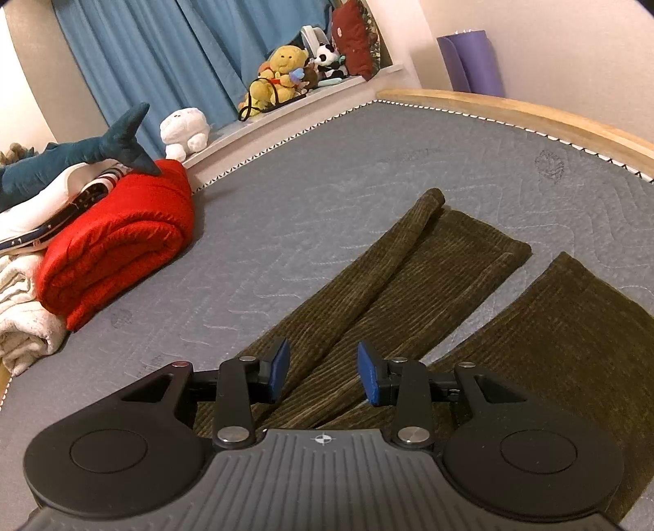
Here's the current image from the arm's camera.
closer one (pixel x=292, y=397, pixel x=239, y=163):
Pixel x=292, y=397
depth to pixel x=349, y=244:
0.48 meters
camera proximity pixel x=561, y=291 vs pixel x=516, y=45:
Pixel x=561, y=291
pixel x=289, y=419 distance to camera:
0.29 meters
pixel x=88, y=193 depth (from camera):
0.70 meters
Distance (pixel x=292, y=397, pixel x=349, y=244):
0.26 meters
